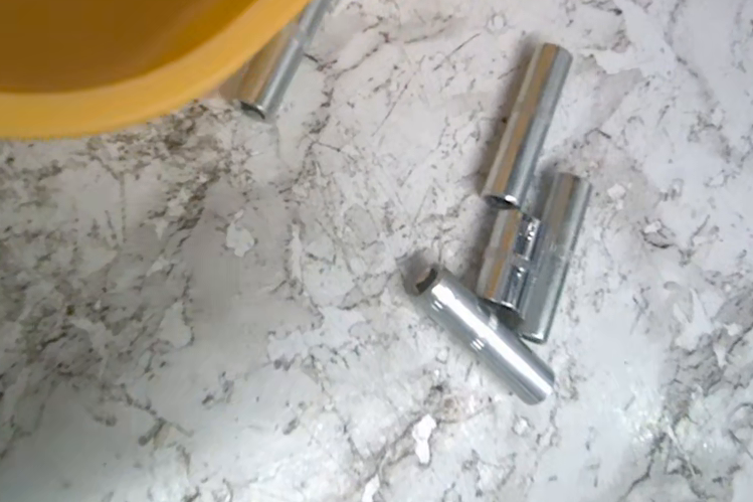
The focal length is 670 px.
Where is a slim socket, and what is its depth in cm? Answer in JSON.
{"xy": [518, 156], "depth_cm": 18.3}
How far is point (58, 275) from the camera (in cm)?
15.0
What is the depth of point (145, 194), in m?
0.158
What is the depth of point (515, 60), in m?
0.196
